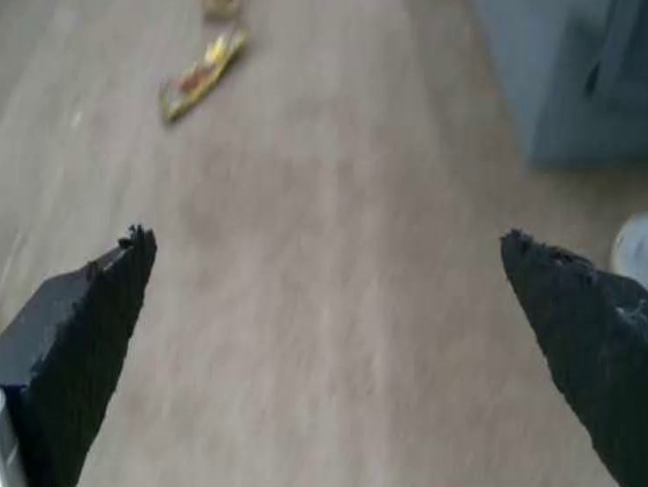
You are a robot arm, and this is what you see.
Q1. camera to the surface at (x=616, y=31) distance pls
I need it in millimetres. Don't use digits.
A1. Three hundred ninety-one millimetres.

Q2. Estimate, in the real 3D scene, the distance from the surface at (x=616, y=31) to the surface at (x=87, y=85). I need it in millimetres. Don't use digits.
A2. Eight hundred twenty-three millimetres.

Q3. Which is closest to the camera between the surface at (x=87, y=85) and the surface at (x=583, y=182)?
A3. The surface at (x=583, y=182).

